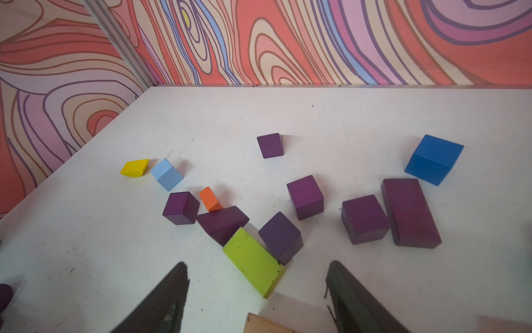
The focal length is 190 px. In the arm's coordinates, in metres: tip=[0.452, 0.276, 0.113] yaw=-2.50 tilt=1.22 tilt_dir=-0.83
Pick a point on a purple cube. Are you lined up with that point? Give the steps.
Purple cube: at (279, 234)
Spot straight below the gripper: (286, 306)
Offset right in the picture ≈ 0.003 m
Offset up in the picture ≈ 0.049 m
Picture right, in the arm's axes = (cos(yaw), sin(yaw)) = (cos(-2.50), sin(-2.50)) = (-0.801, -0.598)
Picture up, in the arm's axes = (-sin(yaw), cos(yaw)) = (0.598, -0.801)
Move = offset right × picture right + offset up × picture up = 0.003 × (-0.801, -0.598) + 0.049 × (0.598, -0.801) = (0.027, -0.041) m
Target = tip + move = (0.452, 0.276) + (0.027, -0.041) = (0.479, 0.235) m
Distance to move = √(0.027² + (-0.041)²) = 0.049 m
Lined up (within 0.02 m)? 0.049 ≥ 0.02, so no
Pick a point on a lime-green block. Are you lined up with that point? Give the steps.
Lime-green block: at (261, 268)
Spot straight below the gripper: (286, 306)
Offset right in the picture ≈ -0.019 m
Offset up in the picture ≈ 0.026 m
Picture right, in the arm's axes = (cos(yaw), sin(yaw)) = (cos(-2.50), sin(-2.50)) = (-0.801, -0.598)
Picture up, in the arm's axes = (-sin(yaw), cos(yaw)) = (0.598, -0.801)
Move = offset right × picture right + offset up × picture up = -0.019 × (-0.801, -0.598) + 0.026 × (0.598, -0.801) = (0.031, -0.009) m
Target = tip + move = (0.452, 0.276) + (0.031, -0.009) = (0.483, 0.267) m
Distance to move = √(0.031² + (-0.009)²) = 0.032 m
Lined up (within 0.02 m)? 0.032 ≥ 0.02, so no
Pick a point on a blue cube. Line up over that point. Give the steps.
Blue cube: at (436, 153)
Spot straight below the gripper: (286, 306)
Offset right in the picture ≈ 0.161 m
Offset up in the picture ≈ 0.106 m
Picture right, in the arm's axes = (cos(yaw), sin(yaw)) = (cos(-2.50), sin(-2.50)) = (-0.801, -0.598)
Picture up, in the arm's axes = (-sin(yaw), cos(yaw)) = (0.598, -0.801)
Move = offset right × picture right + offset up × picture up = 0.161 × (-0.801, -0.598) + 0.106 × (0.598, -0.801) = (-0.066, -0.181) m
Target = tip + move = (0.452, 0.276) + (-0.066, -0.181) = (0.386, 0.095) m
Distance to move = √((-0.066)² + (-0.181)²) = 0.193 m
Already lined up (within 0.02 m)? 0.193 ≥ 0.02, so no
